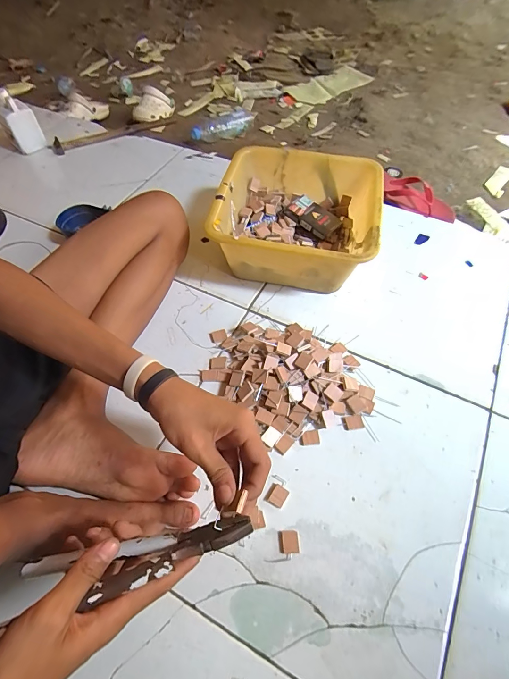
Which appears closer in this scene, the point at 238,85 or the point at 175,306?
the point at 175,306

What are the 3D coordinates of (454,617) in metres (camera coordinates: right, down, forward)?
(0.224, 0.312, 0.385)

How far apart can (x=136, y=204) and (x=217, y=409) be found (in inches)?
16.97

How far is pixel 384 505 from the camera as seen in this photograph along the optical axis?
1.454 feet

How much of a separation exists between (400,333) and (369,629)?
1.333ft

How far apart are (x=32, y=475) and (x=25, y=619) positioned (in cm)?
20.5

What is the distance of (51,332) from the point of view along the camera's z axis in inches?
13.46

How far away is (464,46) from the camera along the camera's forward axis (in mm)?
1483

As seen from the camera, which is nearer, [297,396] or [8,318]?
[8,318]

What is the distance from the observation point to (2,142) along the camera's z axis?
0.917 metres

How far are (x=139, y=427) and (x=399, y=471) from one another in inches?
14.73

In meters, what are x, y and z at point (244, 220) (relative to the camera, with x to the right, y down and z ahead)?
(-0.020, -0.226, 0.659)

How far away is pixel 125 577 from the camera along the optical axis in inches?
10.66

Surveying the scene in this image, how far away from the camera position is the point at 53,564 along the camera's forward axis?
308 mm

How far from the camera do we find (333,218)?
0.676m

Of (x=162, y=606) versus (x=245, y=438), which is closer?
(x=245, y=438)

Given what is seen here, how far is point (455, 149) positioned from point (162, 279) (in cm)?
103.4

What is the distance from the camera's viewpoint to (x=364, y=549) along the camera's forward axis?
41.6 centimetres

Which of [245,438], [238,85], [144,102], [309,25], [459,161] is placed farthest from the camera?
[309,25]

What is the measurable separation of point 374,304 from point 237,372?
288 mm

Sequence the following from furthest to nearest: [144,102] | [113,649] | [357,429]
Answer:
[144,102]
[357,429]
[113,649]

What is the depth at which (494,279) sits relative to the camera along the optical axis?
64.4cm

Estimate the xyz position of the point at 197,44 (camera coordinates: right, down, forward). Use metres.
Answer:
(-0.274, -1.415, 1.675)
